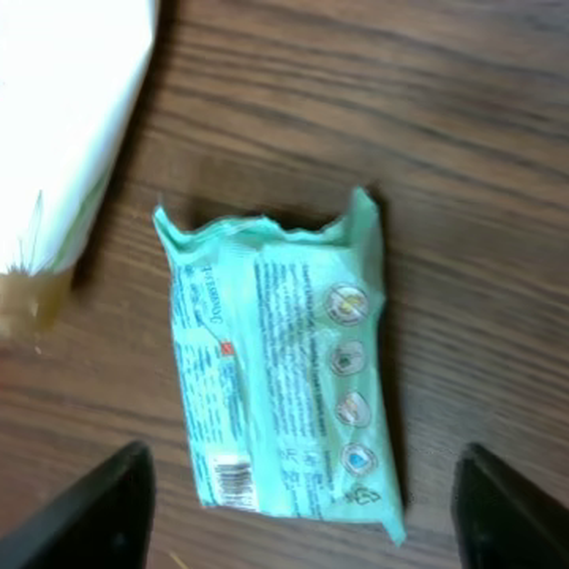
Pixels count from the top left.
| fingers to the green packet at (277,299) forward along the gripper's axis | 67 mm |
